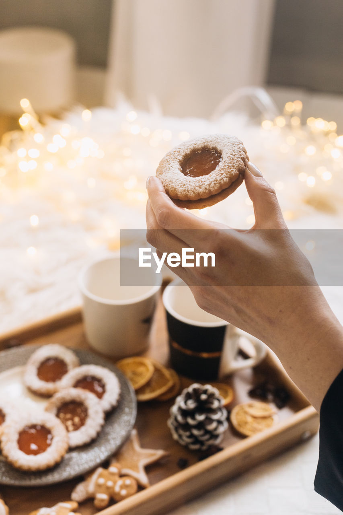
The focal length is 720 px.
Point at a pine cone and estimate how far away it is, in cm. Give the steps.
Position in the image: (198, 417)
Edges: (194, 450), (202, 386)
Size in the image = √((202 − 194)² + (450 − 386)²) = 64 px
True size ≈ 5.9 cm
Depth = focal length × true size / size in the image = 720 × 5.9 / 64 = 66.4 cm
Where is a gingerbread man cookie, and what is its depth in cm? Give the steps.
Position in the image: (105, 487)
Edges: (71, 493), (136, 481)
Size in the image = √((136 − 71)² + (493 − 481)²) = 66 px
True size ≈ 5.6 cm
Depth = focal length × true size / size in the image = 720 × 5.6 / 66 = 61.1 cm
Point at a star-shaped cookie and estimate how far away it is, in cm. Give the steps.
Position in the image: (137, 459)
Edges: (128, 439), (148, 485)
Size in the image = √((148 − 128)² + (485 − 439)²) = 50 px
True size ≈ 4.6 cm
Depth = focal length × true size / size in the image = 720 × 4.6 / 50 = 66.2 cm
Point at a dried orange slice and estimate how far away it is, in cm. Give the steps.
Position in the image: (251, 419)
Edges: (230, 419), (276, 415)
Size in the image = √((276 − 230)² + (419 − 415)²) = 46 px
True size ≈ 4.4 cm
Depth = focal length × true size / size in the image = 720 × 4.4 / 46 = 68.9 cm
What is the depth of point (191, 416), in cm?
66.4
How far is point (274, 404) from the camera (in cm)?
71.5
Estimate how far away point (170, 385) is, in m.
0.719
